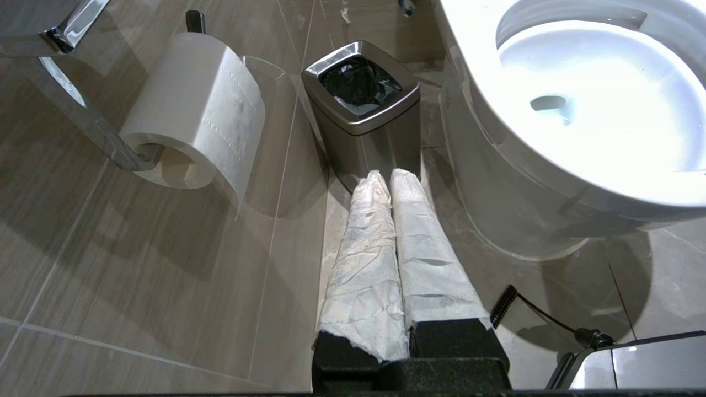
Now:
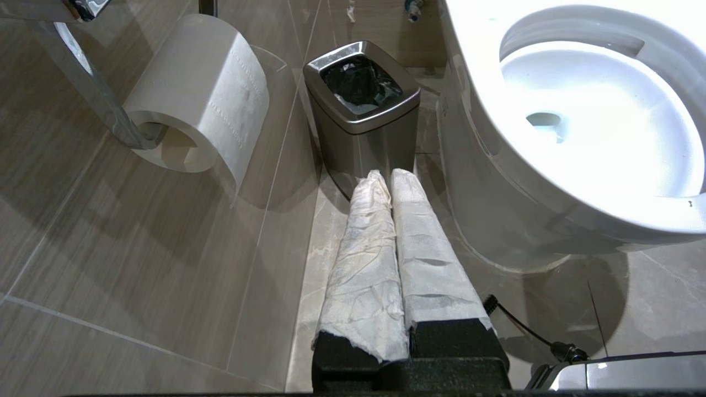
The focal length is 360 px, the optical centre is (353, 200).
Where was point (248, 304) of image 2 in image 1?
[265, 312]
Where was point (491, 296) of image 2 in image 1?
[509, 287]
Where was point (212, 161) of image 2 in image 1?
[211, 176]
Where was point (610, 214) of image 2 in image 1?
[623, 194]
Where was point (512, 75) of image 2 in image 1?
[512, 61]
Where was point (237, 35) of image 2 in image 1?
[226, 49]
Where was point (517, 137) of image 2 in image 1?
[520, 123]
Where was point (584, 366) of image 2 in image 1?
[610, 351]
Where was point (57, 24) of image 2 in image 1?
[43, 59]
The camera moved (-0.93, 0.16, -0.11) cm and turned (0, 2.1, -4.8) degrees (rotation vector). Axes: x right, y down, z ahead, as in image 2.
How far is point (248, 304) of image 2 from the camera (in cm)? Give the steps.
In image 1: (265, 312)
Lens distortion: small
Without the rotation = (265, 312) rotated by (0, -2.1, 4.8) degrees = (242, 305)
Parallax in x = 242 − 248 = -6 px, too small to triangulate
Depth by eye ≈ 52.8 cm
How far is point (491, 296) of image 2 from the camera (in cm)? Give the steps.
In image 1: (509, 287)
Lens distortion: small
Without the rotation = (509, 287) rotated by (0, -2.1, 4.8) degrees = (486, 298)
Parallax in x = 486 − 491 = -5 px, too small to triangulate
Depth by eye ≈ 74.2 cm
